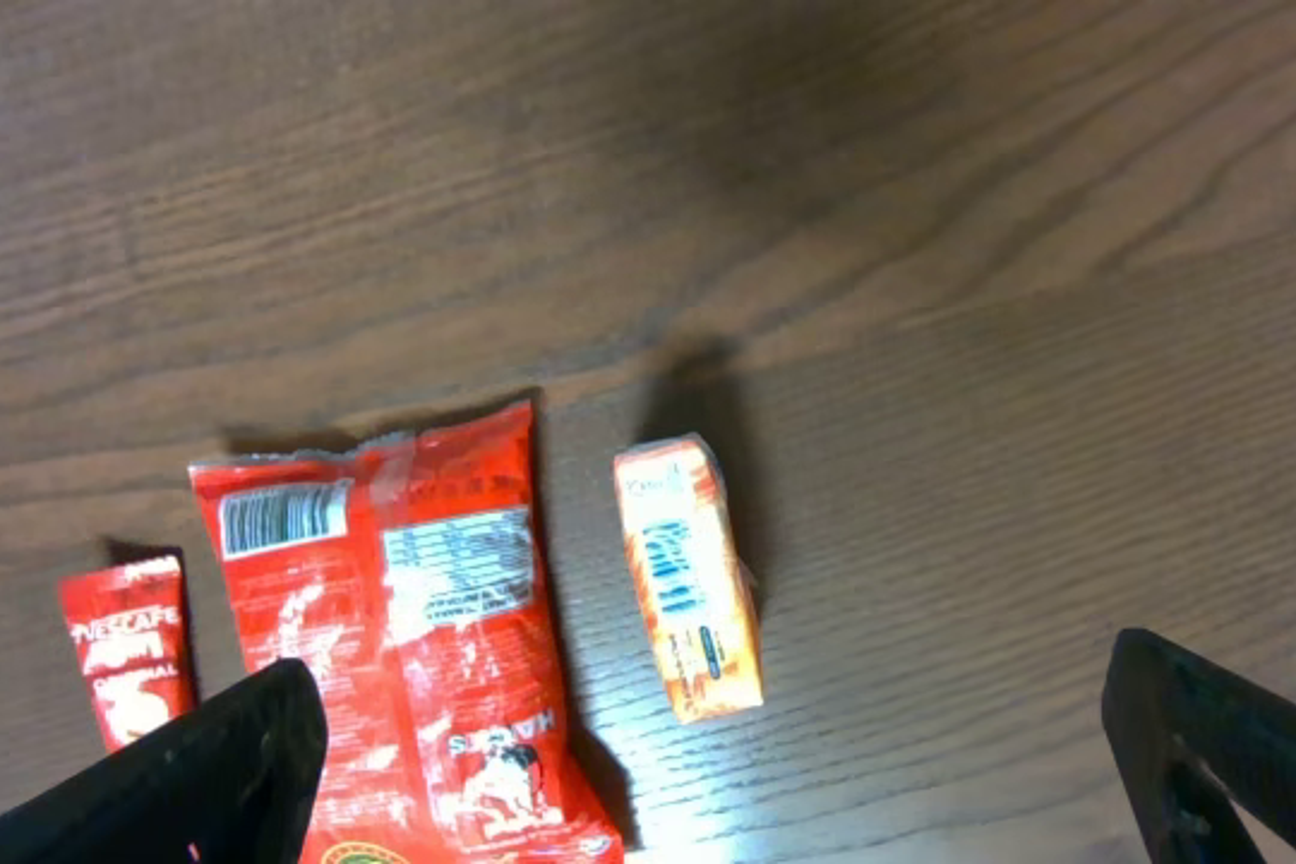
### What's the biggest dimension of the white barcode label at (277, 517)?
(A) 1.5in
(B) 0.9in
A

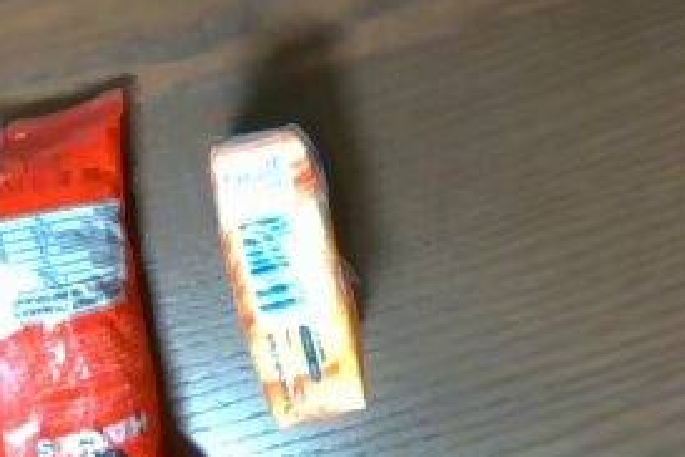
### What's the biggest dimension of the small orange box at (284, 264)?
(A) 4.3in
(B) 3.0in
B

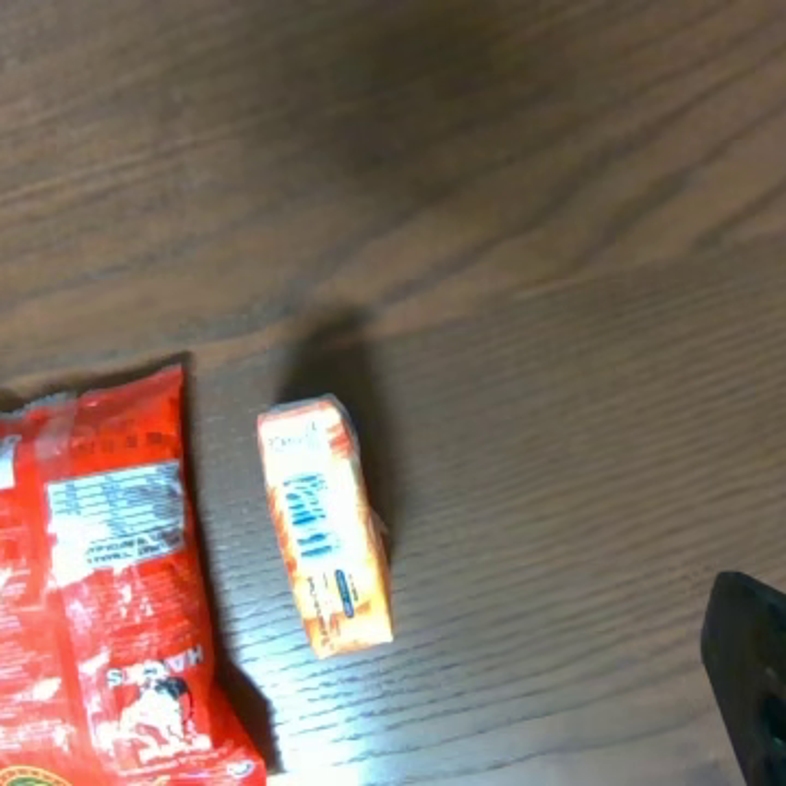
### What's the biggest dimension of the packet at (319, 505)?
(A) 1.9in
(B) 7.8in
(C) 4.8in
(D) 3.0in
D

